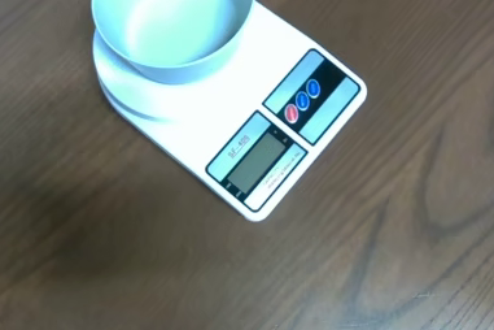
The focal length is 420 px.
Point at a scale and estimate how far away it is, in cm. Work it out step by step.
Position in the image: (244, 124)
Edges: (163, 148), (273, 13)
Span in pixels = sqrt((273 - 163)^2 + (148 - 13)^2) = 174 px
True span: about 15.1 cm
Distance from the camera = focal length * true span / span in pixels = 420 * 15.1 / 174 = 36.4 cm
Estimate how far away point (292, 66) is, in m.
0.35
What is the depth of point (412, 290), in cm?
33.0
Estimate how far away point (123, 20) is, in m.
0.34
